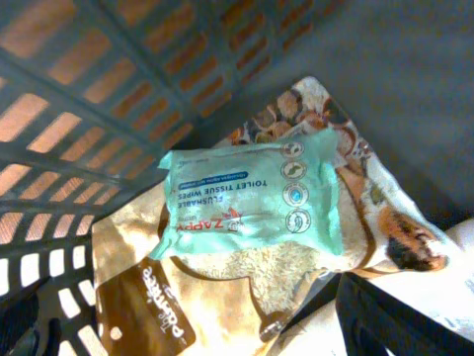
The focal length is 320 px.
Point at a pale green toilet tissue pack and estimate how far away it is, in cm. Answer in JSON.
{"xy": [251, 193], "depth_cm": 19.1}
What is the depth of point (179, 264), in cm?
22.7
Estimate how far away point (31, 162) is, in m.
0.16
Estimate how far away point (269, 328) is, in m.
0.19
